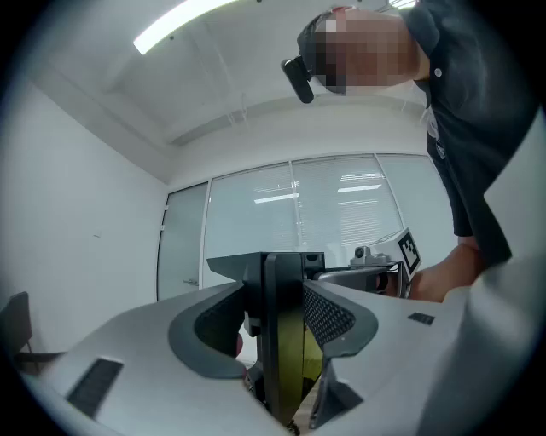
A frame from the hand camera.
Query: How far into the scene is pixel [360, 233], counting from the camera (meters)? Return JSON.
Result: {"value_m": 1.02}
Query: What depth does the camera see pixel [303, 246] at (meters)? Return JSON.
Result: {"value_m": 1.12}
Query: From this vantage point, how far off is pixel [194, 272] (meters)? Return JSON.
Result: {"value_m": 1.33}
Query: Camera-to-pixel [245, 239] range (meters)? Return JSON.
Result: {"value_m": 1.28}
